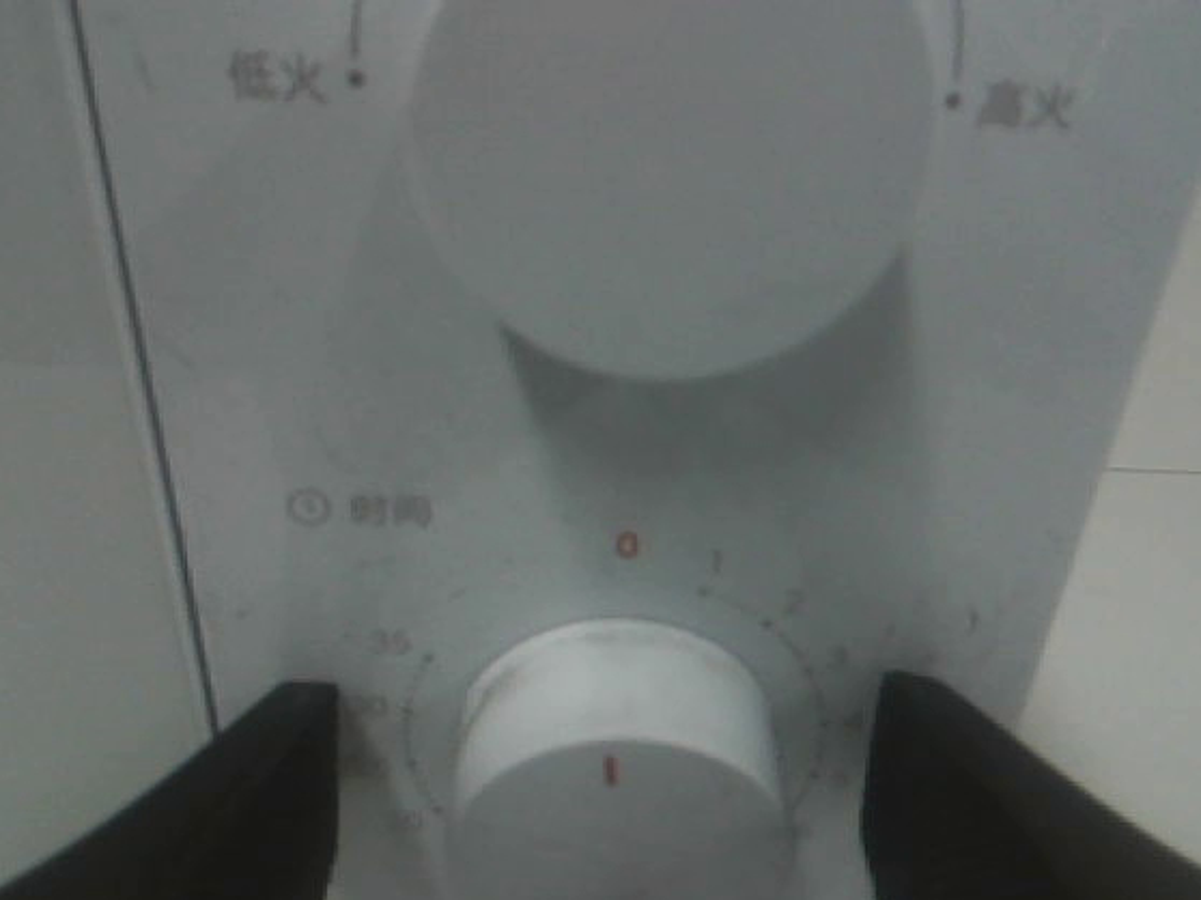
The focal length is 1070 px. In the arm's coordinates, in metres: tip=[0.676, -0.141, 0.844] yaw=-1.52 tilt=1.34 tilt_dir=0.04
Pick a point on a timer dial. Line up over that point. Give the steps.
Timer dial: at (616, 784)
Where the gripper would land: (604, 754)
Error right in the picture ≈ 0.000 m
Error up in the picture ≈ -0.012 m
Picture right, in the arm's axes = (cos(yaw), sin(yaw)) = (cos(-1.52), sin(-1.52)) = (0.051, -0.999)
Picture up, in the arm's axes = (-sin(yaw), cos(yaw)) = (0.999, 0.051)
Move = error right × picture right + error up × picture up = 0.000 × (0.051, -0.999) + (-0.012) × (0.999, 0.051) = (-0.012, -0.001) m
Goal = tip + move = (0.676, -0.141) + (-0.012, -0.001) = (0.664, -0.142) m
Distance to move = √((-0.012)² + (-0.001)²) = 0.012 m
Lined up already (within 0.02 m)? 0.012 < 0.02, so yes
